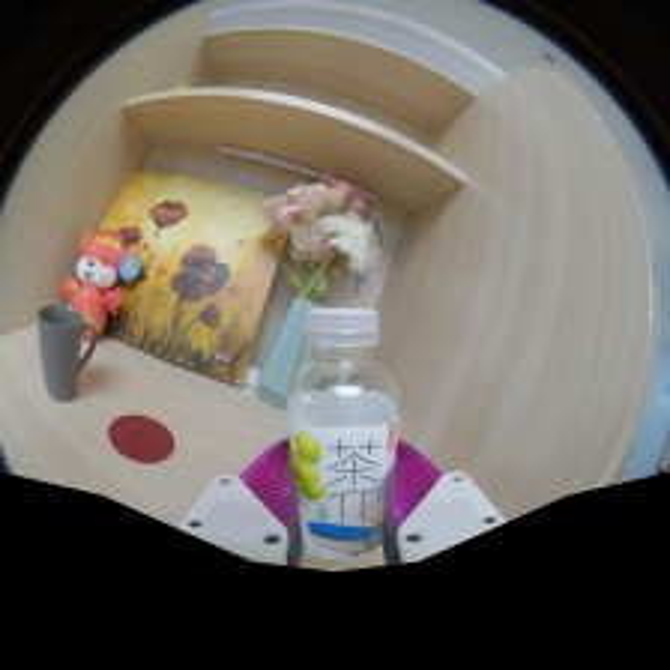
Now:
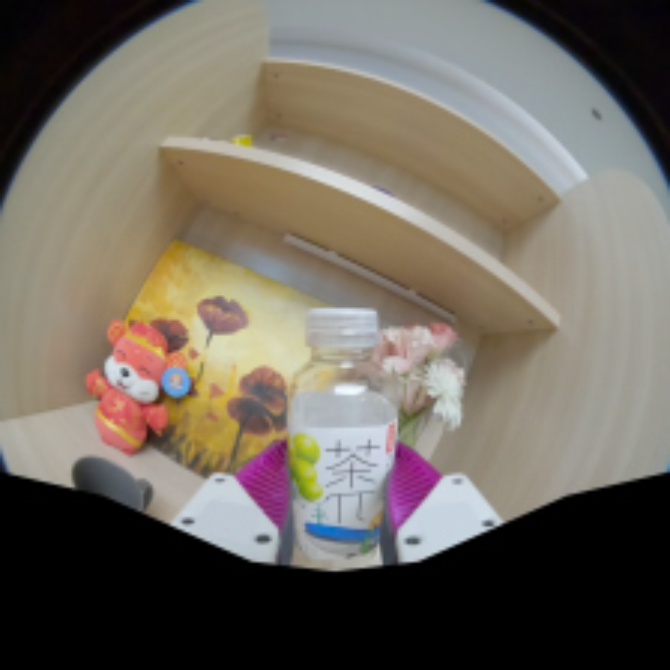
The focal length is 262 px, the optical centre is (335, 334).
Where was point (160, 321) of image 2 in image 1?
[120, 230]
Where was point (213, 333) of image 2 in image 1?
[161, 227]
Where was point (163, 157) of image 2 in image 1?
[125, 113]
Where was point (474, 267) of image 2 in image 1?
[359, 132]
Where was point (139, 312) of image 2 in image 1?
[105, 228]
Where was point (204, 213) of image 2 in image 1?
[158, 148]
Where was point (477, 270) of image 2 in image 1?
[363, 134]
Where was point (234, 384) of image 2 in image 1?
[176, 262]
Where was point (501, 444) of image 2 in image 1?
[420, 294]
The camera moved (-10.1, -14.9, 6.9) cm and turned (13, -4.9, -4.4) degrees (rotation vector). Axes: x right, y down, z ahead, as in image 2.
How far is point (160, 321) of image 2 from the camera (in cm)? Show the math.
Match in image 1: (120, 230)
Lens distortion: too large to triangulate
Depth ≈ 42.9 cm
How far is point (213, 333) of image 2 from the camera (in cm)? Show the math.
Match in image 1: (161, 227)
Lens distortion: too large to triangulate
Depth ≈ 44.5 cm
